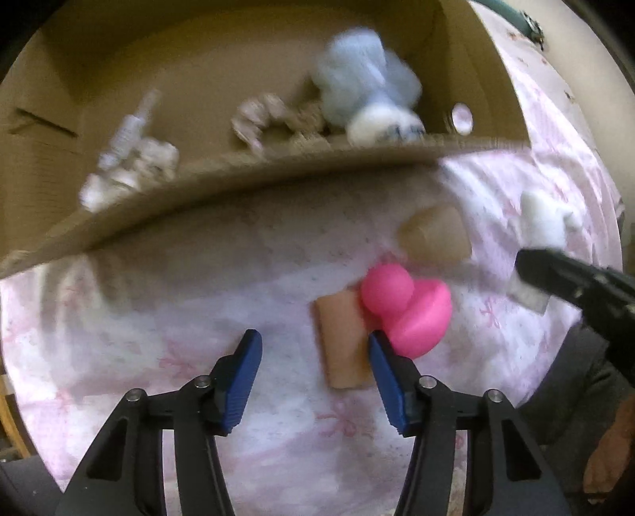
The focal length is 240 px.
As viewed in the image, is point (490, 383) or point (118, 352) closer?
point (118, 352)

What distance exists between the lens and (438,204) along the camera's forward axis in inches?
5.38

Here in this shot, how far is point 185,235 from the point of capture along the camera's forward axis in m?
0.118

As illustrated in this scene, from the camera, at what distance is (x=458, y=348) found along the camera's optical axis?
0.420 feet

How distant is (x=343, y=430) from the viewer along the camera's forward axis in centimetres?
11.1

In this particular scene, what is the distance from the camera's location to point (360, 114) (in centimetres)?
10.6

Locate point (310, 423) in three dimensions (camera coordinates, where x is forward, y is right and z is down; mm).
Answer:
(112, -2, 81)

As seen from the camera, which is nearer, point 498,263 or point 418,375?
point 418,375

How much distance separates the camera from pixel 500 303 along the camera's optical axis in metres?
0.141

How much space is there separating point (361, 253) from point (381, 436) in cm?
10.4

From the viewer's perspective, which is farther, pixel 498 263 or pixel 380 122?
pixel 498 263

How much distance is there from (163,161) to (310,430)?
6.80 inches

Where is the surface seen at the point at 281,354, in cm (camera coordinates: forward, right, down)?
(12.1, -1.7, 4.4)

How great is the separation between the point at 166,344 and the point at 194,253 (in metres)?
0.052

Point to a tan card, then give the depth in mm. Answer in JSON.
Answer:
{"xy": [343, 341], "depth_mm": 115}

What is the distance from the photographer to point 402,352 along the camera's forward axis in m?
0.094

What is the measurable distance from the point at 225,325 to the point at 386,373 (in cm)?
8.1

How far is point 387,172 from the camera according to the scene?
138mm
